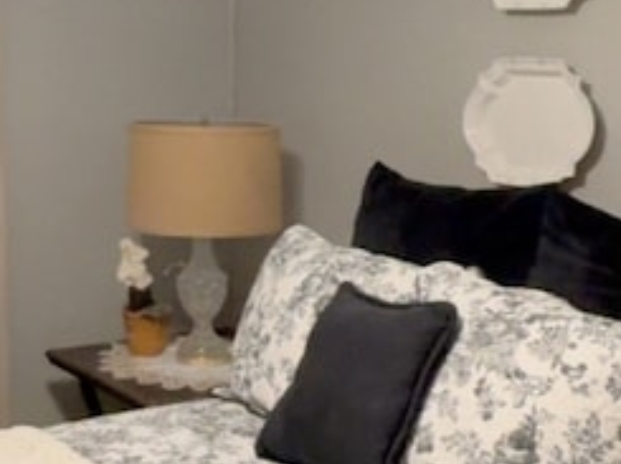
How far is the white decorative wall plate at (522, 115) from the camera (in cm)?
299.2
